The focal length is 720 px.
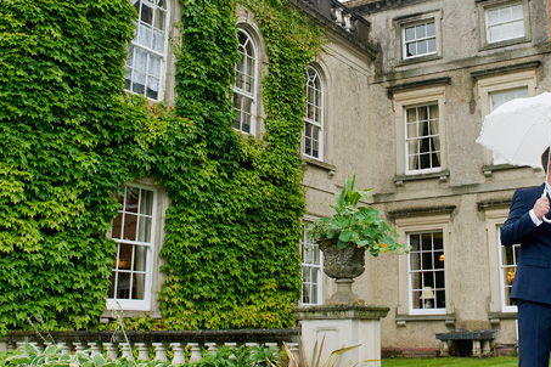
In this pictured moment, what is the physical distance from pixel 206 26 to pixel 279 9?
2.81m

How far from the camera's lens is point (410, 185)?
1802 cm

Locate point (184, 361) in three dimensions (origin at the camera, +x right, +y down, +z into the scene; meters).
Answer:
(-0.94, 1.88, 8.05)

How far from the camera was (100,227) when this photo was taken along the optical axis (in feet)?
36.8

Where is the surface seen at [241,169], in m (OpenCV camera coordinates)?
(-0.63, -0.28, 14.08)

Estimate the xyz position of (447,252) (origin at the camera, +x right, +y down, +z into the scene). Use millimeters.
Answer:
(4119, 1666, 17139)

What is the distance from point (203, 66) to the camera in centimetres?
1336

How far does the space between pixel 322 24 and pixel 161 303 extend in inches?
317

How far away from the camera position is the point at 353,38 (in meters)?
18.3

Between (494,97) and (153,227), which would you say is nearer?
(153,227)

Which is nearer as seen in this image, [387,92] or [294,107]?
[294,107]

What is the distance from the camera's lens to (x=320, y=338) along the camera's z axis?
7.85 m

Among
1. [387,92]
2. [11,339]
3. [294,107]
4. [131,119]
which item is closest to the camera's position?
[11,339]

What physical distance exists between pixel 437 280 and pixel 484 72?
5257mm

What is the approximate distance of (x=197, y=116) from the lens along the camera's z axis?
1309 centimetres

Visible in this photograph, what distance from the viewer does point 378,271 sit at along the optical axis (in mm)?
18020

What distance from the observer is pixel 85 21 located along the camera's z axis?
1130 centimetres

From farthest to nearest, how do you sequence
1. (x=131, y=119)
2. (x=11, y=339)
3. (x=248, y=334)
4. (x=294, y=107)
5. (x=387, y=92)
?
(x=387, y=92), (x=294, y=107), (x=131, y=119), (x=11, y=339), (x=248, y=334)

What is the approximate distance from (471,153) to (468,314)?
3819mm

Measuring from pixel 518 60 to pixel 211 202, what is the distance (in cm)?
859

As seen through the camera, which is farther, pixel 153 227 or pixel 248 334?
pixel 153 227

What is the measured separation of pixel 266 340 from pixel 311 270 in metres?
8.64

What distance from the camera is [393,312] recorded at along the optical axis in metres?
17.5
